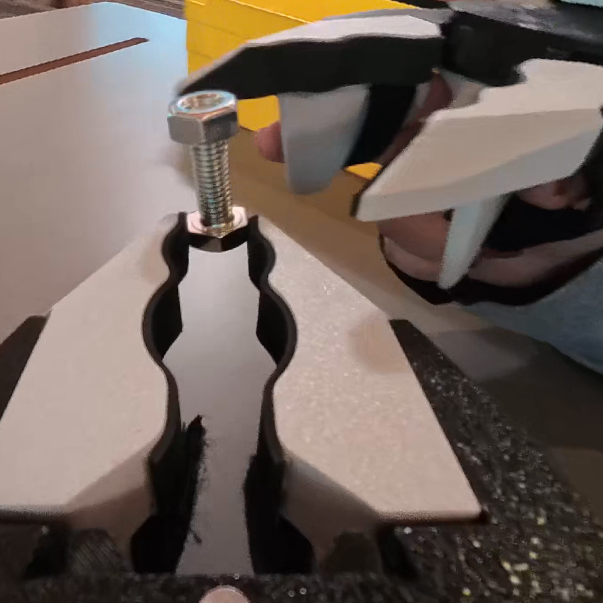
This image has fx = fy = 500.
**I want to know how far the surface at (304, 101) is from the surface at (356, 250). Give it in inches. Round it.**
The actual distance between the surface at (304, 101) and the surface at (356, 250) is close to 7 inches.

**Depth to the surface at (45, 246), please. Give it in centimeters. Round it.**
Looking through the camera, the surface at (45, 246) is about 26 centimeters away.

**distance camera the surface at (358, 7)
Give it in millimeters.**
The z-distance from the camera to the surface at (358, 7) is 546 millimeters.

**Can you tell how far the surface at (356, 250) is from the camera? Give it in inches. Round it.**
From where the picture was taken, the surface at (356, 250) is about 13 inches away.

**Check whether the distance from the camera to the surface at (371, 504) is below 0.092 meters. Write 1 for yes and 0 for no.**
1

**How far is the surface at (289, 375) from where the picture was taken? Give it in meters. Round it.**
In camera coordinates, the surface at (289, 375) has a depth of 0.08 meters.

